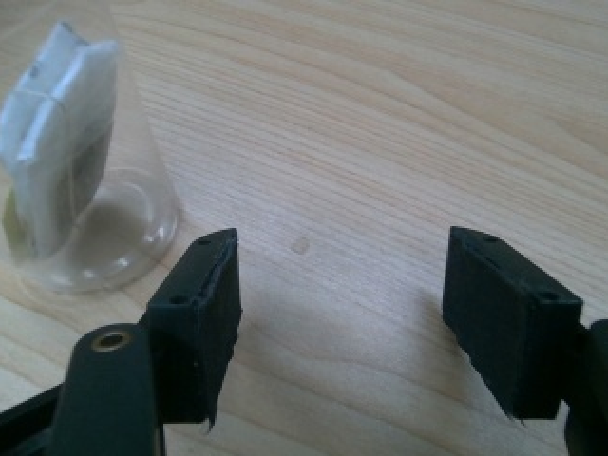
<question>is the cup located at (109, 228) nearer to camera compared to the spot at pixel (401, 25)
Return a boolean.</question>
<answer>True</answer>
<question>From the camera, how far is the spot at pixel (263, 221)?</question>
<answer>0.128 meters</answer>
<question>What is the distance between the camera and the tea bag located at (56, 143)?</question>
<answer>0.081 meters</answer>
<question>How far from the camera would you say the spot at pixel (90, 50) is?</question>
<answer>0.088 meters</answer>
<question>Does the spot at pixel (358, 304) fall at a range of less than 0.077 meters from the camera? Return a boolean.</question>
<answer>False</answer>
